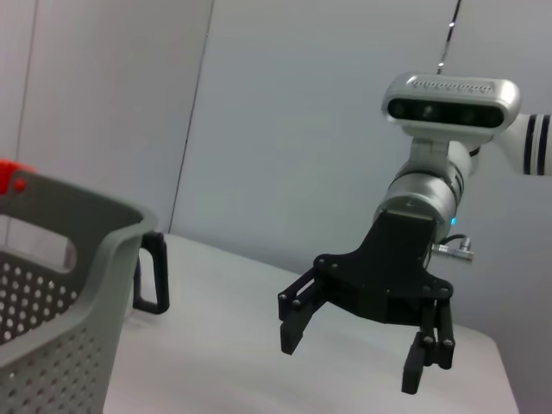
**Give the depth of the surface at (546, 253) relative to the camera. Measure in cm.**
84.9 cm.

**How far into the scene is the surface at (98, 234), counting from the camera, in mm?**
355 mm.

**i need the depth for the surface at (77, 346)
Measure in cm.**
27.4 cm.

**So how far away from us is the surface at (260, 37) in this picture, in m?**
0.883 m.

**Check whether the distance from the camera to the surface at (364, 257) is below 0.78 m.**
Yes.

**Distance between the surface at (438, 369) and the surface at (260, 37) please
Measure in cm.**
58.2 cm.

